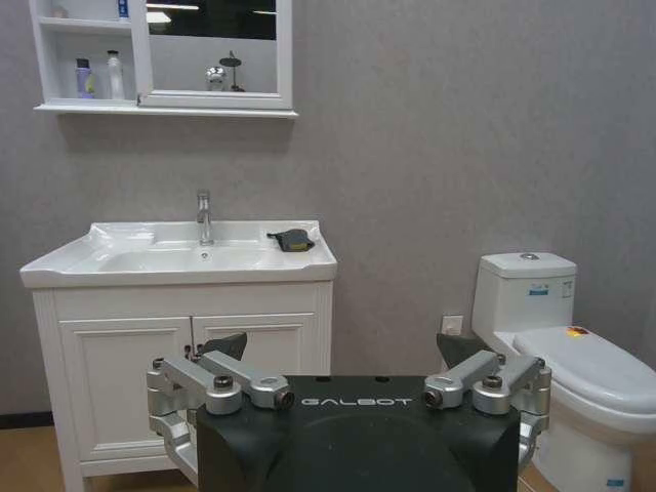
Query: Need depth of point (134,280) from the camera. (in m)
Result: Looks like 1.012 m.
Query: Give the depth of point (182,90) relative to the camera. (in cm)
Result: That's 125.6 cm.
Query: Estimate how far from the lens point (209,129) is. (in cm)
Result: Roughly 138.5 cm from the viewpoint.
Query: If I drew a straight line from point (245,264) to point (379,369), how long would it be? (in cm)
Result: Roughly 77.7 cm.
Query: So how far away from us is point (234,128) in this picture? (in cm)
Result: About 139.4 cm from the camera.
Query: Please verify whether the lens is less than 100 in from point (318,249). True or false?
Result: true
